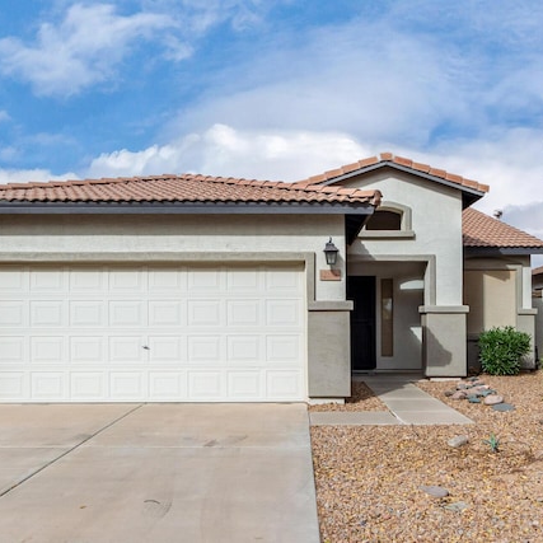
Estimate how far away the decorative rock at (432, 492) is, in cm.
549.6
